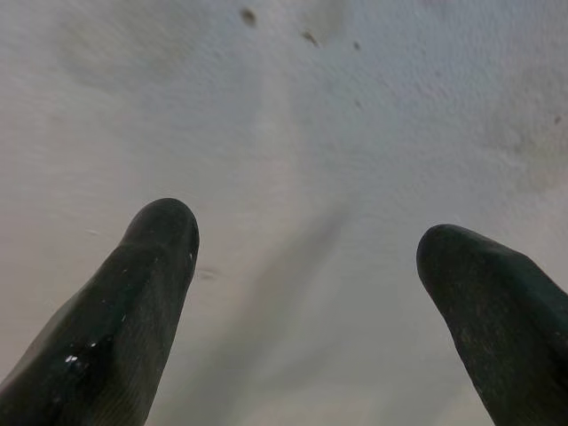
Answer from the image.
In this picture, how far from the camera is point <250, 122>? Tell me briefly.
It's roughly 0.221 meters from the lens.
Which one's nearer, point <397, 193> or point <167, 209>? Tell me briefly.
That would be point <167, 209>.
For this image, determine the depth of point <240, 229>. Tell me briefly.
Somewhere near 0.264 meters.
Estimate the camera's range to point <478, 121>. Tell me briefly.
Roughly 0.233 meters from the viewpoint.
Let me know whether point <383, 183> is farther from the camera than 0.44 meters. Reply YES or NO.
NO
